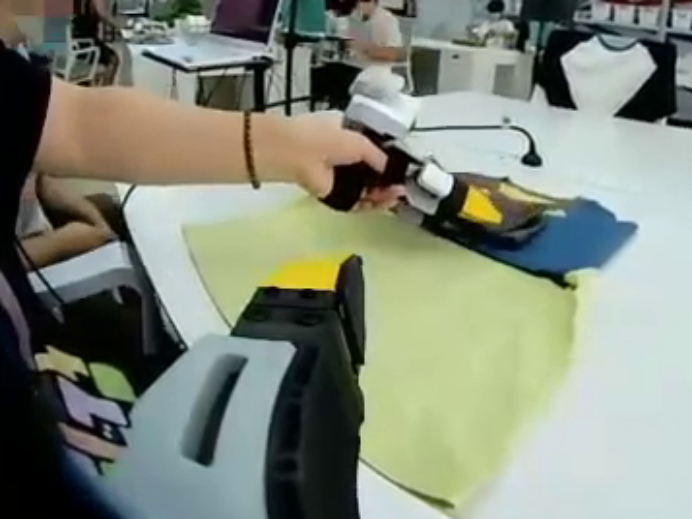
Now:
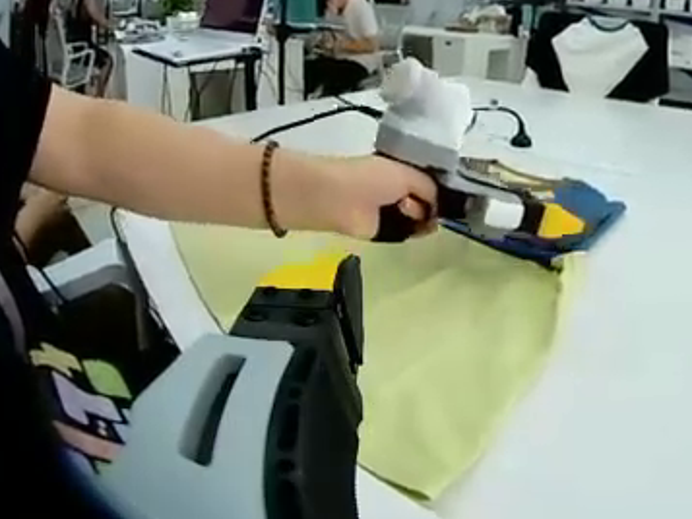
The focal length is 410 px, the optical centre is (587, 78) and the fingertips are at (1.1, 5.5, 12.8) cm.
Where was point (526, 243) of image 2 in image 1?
[538, 259]
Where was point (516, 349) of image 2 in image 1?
[533, 363]
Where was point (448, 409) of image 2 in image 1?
[469, 419]
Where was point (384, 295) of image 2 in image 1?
[396, 307]
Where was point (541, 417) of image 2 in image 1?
[558, 427]
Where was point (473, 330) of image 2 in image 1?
[489, 343]
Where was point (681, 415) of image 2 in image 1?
out of view
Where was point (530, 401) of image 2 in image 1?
[548, 413]
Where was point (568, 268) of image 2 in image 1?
[582, 285]
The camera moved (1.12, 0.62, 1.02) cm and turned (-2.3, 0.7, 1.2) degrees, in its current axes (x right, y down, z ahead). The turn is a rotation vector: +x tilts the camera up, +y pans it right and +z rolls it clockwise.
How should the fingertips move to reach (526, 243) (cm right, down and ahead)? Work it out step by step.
In image 1: (538, 259)
Lens distortion: too large to triangulate
Estimated depth ~ 36.2 cm
Right of the camera ~ -5.8 cm
Down from the camera ~ 15.6 cm
From the fingertips = (right, down, depth) - fingertips = (-5.8, 15.6, 36.2) - (1.1, 5.5, 12.8) = (-6.9, 10.1, 23.4) cm
Between the fingers? no
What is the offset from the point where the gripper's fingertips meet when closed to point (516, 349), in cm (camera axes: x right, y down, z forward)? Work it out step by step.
In image 1: (533, 363)
Lens distortion: too large to triangulate
Estimated depth ~ 22.7 cm
Right of the camera ~ -4.7 cm
Down from the camera ~ 18.2 cm
From the fingertips = (right, down, depth) - fingertips = (-4.7, 18.2, 22.7) - (1.1, 5.5, 12.8) = (-5.8, 12.7, 9.9) cm
Between the fingers? no
